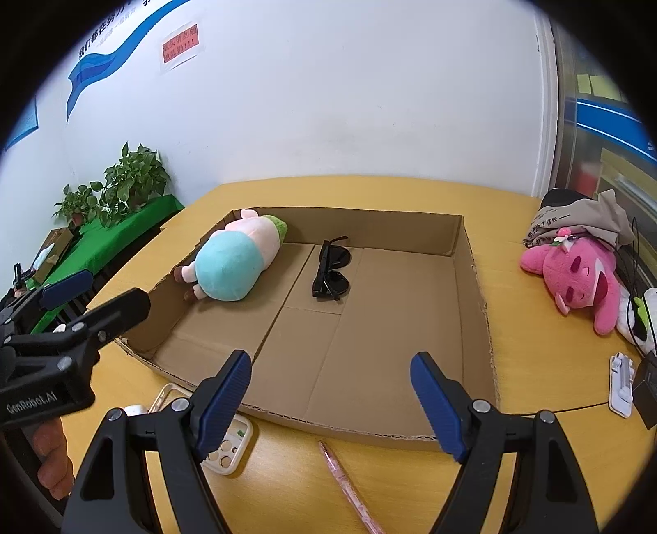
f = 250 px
Tell me the distance from the viewpoint to the spot at (353,397). Reply in plain English.
Close to 24.8 cm.
Depth to the spot at (261,144), please. Reply in plain English.
87.8 cm from the camera.
How far does the spot at (261,144) sit from the spot at (328,320)? Reply in plain English.
About 85.6 cm apart.
Check whether the distance from the camera to the spot at (274,372) is below 60 cm. Return a boolean.
true
Tell me how far it is between the spot at (224,276) and the spot at (274,372). Reply in plain English.
14.8 cm or so.
